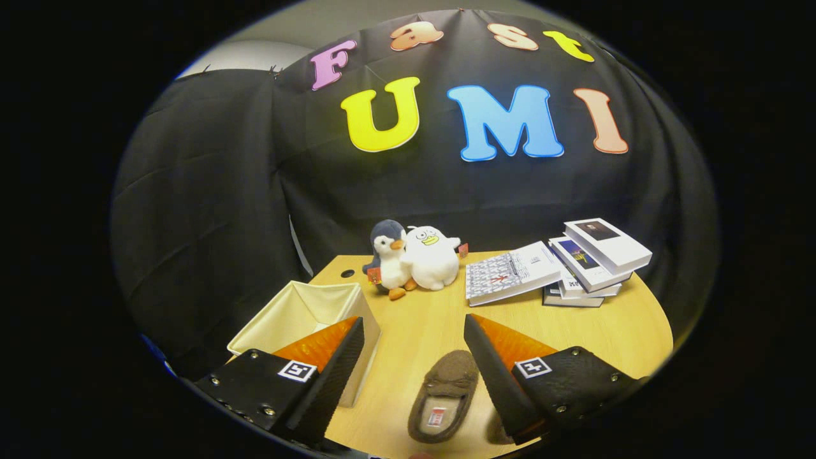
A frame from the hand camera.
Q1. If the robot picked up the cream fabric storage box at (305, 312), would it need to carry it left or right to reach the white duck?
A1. right

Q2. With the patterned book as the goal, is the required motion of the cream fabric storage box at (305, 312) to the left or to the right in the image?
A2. right

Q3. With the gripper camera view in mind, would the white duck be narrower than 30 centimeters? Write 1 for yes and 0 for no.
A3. 1

